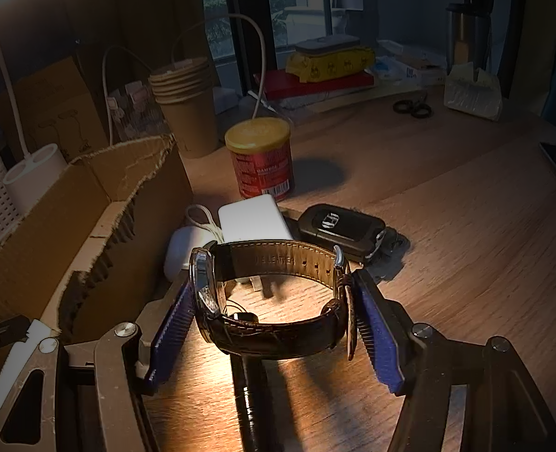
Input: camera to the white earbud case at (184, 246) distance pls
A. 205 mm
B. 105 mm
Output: A. 205 mm
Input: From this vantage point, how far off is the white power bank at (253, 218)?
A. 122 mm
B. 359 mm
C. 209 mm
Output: C. 209 mm
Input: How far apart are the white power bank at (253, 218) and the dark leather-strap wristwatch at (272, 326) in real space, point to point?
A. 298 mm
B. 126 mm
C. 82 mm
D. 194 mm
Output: B. 126 mm
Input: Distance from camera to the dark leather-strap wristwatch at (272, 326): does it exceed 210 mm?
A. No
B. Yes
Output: A. No
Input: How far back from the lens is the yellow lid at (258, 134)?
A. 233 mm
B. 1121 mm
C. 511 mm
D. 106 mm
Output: A. 233 mm
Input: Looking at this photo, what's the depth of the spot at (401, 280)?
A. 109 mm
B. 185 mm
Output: B. 185 mm
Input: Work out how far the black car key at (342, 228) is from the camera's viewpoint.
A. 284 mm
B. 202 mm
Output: B. 202 mm
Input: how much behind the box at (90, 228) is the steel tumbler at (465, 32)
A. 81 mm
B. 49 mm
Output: A. 81 mm
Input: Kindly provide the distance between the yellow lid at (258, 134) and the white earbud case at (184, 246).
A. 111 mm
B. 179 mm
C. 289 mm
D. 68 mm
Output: A. 111 mm
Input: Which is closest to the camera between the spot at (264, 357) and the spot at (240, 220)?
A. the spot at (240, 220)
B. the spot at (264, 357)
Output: B. the spot at (264, 357)
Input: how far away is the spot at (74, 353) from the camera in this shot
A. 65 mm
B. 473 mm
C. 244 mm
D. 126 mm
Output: A. 65 mm
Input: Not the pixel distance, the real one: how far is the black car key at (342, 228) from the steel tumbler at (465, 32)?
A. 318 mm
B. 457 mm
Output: B. 457 mm
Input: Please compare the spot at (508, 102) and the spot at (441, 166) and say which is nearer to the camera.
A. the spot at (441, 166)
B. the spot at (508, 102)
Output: A. the spot at (441, 166)
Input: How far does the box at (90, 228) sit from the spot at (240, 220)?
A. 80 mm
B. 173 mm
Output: B. 173 mm
